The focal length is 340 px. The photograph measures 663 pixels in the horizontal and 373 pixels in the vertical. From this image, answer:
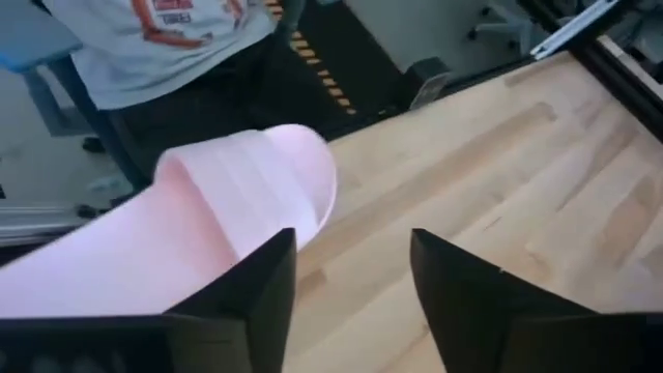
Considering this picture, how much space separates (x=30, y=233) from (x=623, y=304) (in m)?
0.517

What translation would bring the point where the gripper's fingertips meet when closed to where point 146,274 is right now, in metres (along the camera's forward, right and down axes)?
(0.103, -0.126, 0.038)

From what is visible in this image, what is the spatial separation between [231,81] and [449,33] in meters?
1.898

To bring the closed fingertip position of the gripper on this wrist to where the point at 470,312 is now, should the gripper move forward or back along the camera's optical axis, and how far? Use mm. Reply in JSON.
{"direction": "back", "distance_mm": 40}

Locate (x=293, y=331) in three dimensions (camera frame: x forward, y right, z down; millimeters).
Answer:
(240, -26, 104)

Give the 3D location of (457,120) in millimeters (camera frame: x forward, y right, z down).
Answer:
(407, 155, -78)

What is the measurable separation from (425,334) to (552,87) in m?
0.459

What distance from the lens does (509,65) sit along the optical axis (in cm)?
51.0

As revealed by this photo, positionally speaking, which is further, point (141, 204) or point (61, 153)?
point (61, 153)

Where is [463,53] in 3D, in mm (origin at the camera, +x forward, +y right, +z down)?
(2093, 837, -822)

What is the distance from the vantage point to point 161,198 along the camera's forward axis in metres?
0.236

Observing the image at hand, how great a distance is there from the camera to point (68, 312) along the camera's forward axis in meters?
0.191

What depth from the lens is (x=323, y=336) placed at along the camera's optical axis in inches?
9.63

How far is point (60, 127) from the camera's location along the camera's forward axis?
37.05 inches

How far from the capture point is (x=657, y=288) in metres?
0.375

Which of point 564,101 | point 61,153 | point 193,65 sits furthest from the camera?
point 61,153

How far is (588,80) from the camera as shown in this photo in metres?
0.570

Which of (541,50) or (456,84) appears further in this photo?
(541,50)

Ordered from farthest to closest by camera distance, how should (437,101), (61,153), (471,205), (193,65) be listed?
(61,153)
(193,65)
(437,101)
(471,205)

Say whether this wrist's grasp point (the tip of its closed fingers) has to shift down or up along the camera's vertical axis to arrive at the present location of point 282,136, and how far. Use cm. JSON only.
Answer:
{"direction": "up", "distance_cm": 5.8}

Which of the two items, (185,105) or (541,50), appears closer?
(541,50)

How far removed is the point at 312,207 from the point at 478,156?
0.240 meters

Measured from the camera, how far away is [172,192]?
0.239 meters

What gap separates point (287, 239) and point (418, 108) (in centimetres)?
31.9

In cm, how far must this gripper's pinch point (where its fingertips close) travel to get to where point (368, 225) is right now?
19.4

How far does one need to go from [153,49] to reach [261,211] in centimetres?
54.6

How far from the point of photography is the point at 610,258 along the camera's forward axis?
376 millimetres
